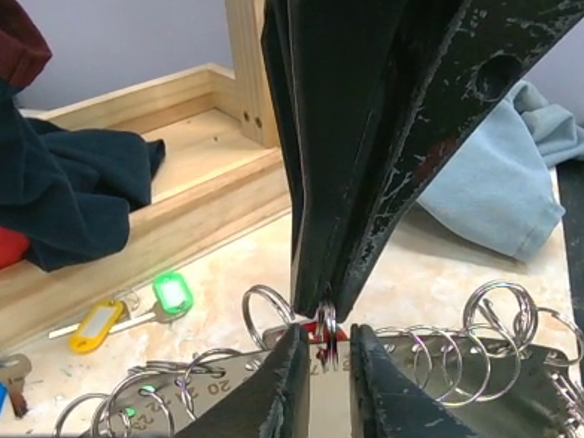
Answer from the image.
How far is point (x=245, y=237) from where the picture was taken? Reply in plain English.

The camera sees point (x=245, y=237) at a depth of 0.470 metres.

Which one is deeper in the image, point (x=496, y=228) or point (x=167, y=160)? Reply in plain English.

Of point (x=167, y=160) and point (x=496, y=228), the camera is farther from point (x=167, y=160).

distance camera point (x=145, y=212)
Reply in plain English.

Point (x=145, y=212) sits 0.410 metres from the camera.

